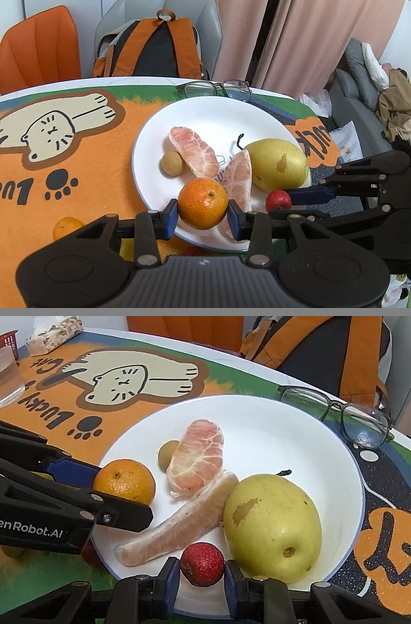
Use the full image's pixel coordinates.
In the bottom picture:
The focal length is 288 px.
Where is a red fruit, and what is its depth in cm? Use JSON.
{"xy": [201, 564], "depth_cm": 14.1}
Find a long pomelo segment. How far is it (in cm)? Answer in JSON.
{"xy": [177, 526], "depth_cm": 18.0}
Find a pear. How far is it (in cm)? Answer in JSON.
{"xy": [271, 522], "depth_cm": 14.5}
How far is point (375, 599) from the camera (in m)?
0.169
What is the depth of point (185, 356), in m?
0.426
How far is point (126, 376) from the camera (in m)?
0.407
